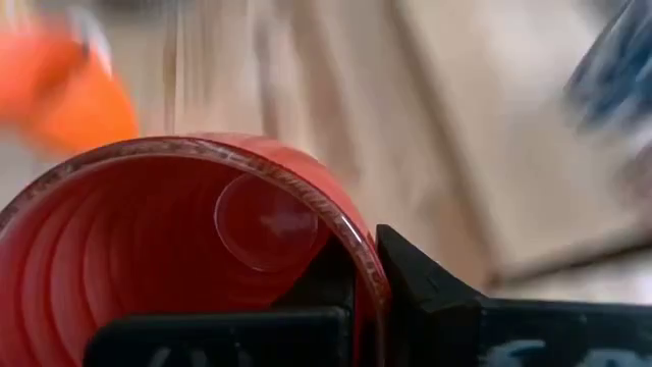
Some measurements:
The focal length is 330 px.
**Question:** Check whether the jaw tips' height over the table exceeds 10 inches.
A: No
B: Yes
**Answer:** A

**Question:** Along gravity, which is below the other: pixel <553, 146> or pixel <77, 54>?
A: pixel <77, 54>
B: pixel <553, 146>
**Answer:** B

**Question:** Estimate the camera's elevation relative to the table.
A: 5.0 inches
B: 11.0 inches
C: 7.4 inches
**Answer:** B

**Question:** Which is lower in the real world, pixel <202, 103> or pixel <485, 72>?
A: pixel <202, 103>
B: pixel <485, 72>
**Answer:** A

